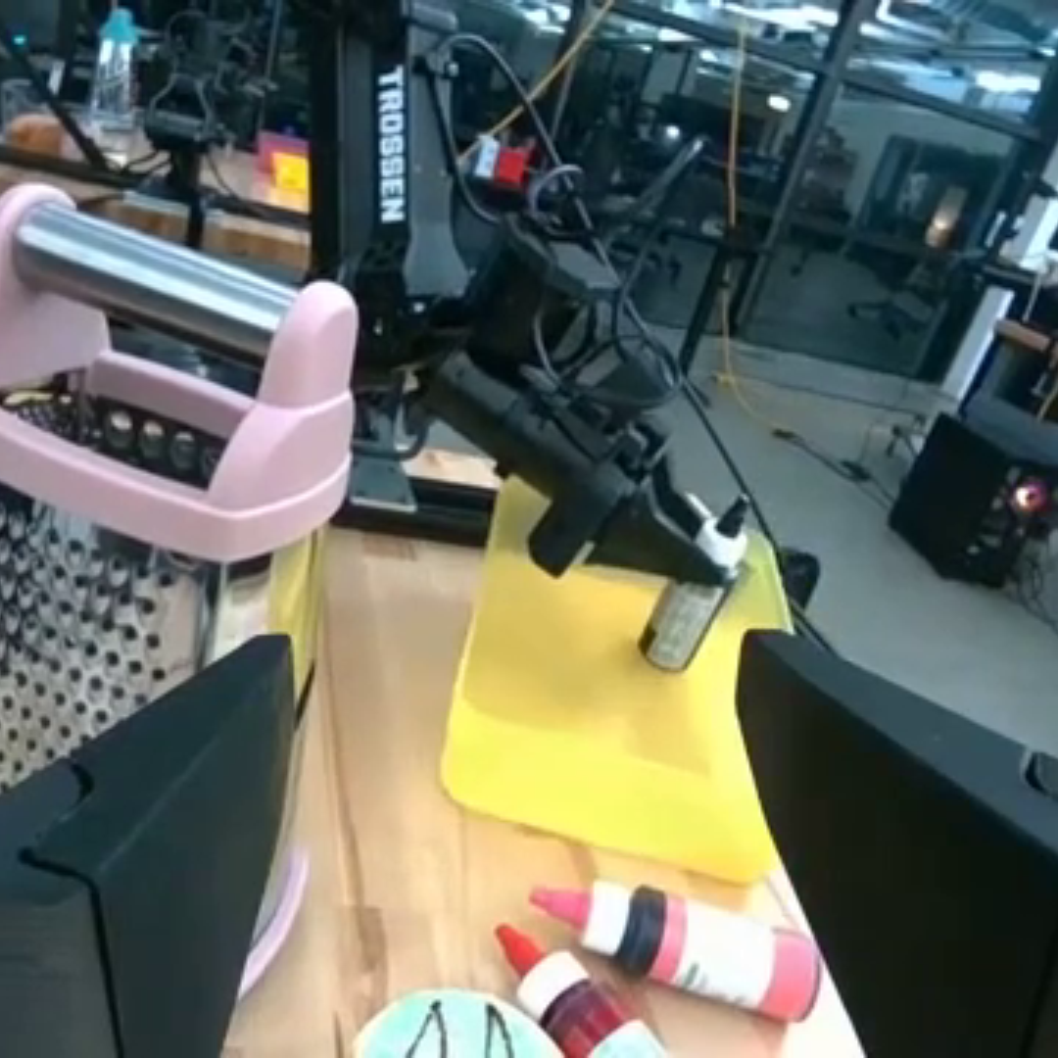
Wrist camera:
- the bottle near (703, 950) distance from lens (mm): 387
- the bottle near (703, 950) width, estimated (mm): 34
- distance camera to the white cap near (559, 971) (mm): 359
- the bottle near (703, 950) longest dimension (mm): 120
